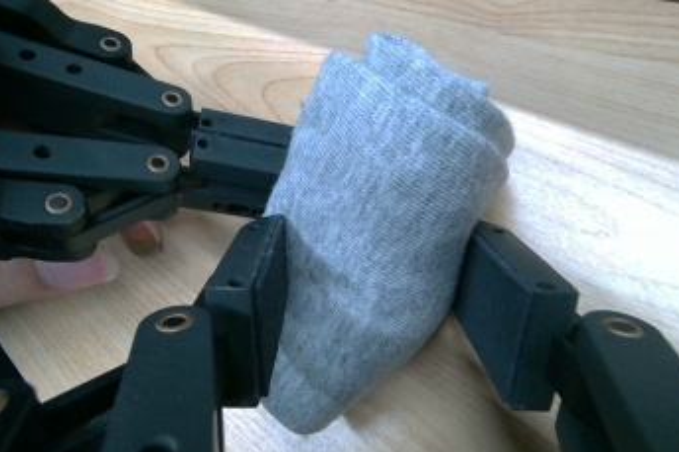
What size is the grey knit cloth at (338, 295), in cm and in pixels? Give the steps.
Actual span ~ 7.6 cm
Edge pixels: (283, 423), (439, 63)
Span in pixels = sqrt((439 - 283)**2 + (423 - 63)**2) = 392 px
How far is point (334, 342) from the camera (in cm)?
8.2
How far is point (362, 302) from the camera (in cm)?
8.0
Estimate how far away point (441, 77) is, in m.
0.072
